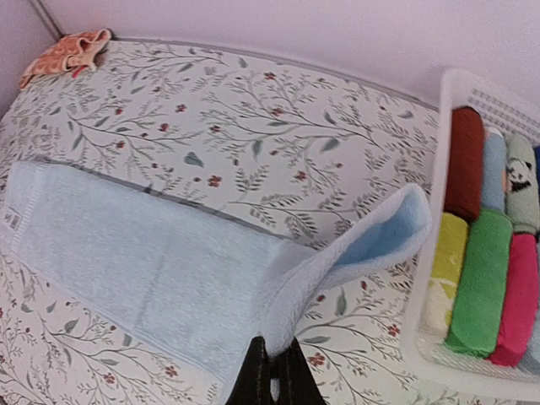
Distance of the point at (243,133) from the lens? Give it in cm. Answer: 38.0 cm
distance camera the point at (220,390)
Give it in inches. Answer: 10.3 in
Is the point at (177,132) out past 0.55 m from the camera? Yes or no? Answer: No
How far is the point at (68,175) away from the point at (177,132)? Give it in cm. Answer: 19.3 cm
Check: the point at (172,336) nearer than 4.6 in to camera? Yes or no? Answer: No
